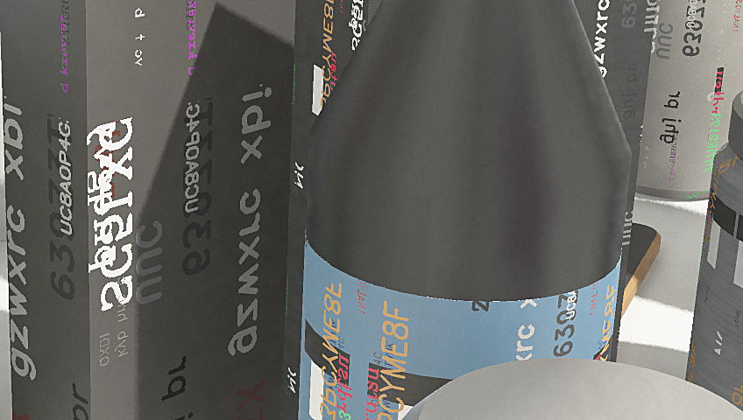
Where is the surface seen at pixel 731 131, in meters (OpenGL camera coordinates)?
(0.105, 0.023, -0.499)

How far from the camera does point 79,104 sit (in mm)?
437

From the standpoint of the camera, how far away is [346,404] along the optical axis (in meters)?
0.341

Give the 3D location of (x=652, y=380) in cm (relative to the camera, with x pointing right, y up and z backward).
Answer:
(4.9, -3.0, -30.1)

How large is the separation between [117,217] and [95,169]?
17 millimetres

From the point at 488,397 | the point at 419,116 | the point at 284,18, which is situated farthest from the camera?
the point at 284,18

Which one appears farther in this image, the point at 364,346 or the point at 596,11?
the point at 596,11

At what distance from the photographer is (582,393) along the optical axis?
0.967ft

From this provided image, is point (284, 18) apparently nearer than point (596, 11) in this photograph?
No

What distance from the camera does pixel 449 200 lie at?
316mm

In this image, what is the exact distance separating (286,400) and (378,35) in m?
0.184

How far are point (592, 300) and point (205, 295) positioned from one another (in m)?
0.177

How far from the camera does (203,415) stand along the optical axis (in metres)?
0.501

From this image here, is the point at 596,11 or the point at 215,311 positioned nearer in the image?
the point at 596,11

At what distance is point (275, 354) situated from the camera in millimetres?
518

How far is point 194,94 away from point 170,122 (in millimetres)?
11

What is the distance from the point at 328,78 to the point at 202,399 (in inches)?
4.52

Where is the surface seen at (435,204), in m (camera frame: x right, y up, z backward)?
(0.012, 0.001, -0.317)

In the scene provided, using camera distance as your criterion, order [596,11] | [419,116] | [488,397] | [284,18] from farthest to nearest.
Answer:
[284,18]
[596,11]
[419,116]
[488,397]

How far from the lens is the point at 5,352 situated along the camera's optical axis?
569mm

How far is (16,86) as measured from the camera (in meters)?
0.454

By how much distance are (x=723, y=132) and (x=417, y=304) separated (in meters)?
0.424

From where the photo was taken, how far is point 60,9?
433mm
